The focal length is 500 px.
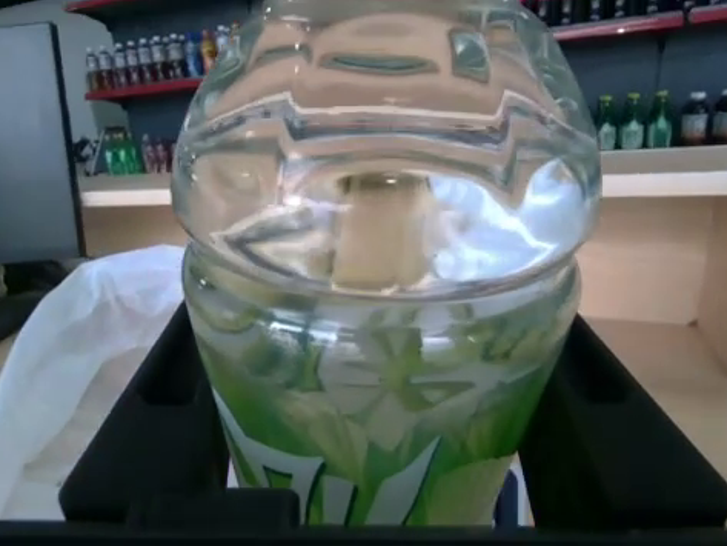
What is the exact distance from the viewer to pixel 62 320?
0.433 meters

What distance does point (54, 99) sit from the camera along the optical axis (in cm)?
58.8

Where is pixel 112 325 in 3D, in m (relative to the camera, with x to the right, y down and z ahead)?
(-0.244, 0.051, 0.476)

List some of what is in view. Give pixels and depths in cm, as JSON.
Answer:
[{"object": "bag", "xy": [56, 379], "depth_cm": 42.0}]

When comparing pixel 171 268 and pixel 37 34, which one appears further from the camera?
pixel 37 34

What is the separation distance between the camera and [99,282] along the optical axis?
45.6 cm

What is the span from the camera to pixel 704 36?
163.0cm

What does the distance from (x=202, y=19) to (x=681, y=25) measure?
5.169 ft

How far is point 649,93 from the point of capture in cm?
174.1

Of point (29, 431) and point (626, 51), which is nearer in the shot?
point (29, 431)

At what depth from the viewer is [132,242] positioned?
2.429 ft

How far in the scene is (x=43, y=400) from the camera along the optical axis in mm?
401

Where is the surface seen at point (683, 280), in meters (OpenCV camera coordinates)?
(0.320, 0.008, 0.525)

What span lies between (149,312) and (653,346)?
19.29 inches

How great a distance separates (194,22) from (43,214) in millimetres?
1557

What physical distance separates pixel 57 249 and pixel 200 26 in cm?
156.8

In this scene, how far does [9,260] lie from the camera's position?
0.614 meters

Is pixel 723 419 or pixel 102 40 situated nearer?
pixel 723 419
